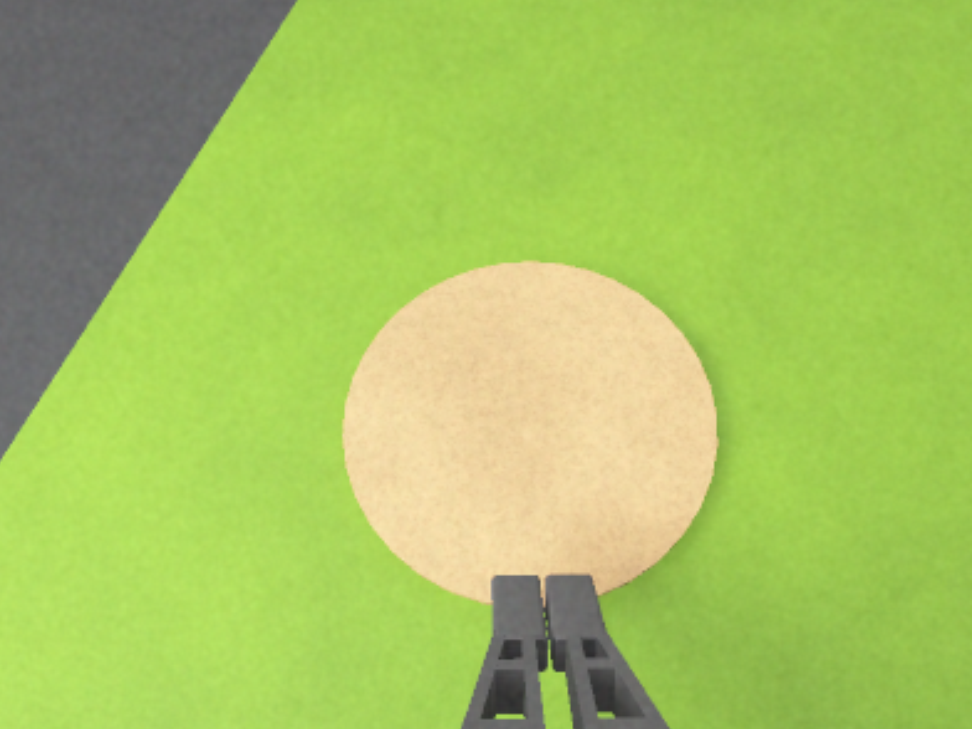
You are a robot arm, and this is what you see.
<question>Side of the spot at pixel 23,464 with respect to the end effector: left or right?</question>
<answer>Should be left.</answer>
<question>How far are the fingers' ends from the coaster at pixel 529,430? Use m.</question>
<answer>roughly 0.049 m</answer>
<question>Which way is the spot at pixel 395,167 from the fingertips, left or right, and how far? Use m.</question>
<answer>0.043 m left to line up with the spot at pixel 395,167.</answer>
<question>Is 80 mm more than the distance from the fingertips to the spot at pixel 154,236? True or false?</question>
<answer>False.</answer>
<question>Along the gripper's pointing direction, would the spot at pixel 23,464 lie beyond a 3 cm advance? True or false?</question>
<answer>True.</answer>
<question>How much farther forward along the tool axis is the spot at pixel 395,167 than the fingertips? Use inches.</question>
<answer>Looks like 4.9 in.</answer>
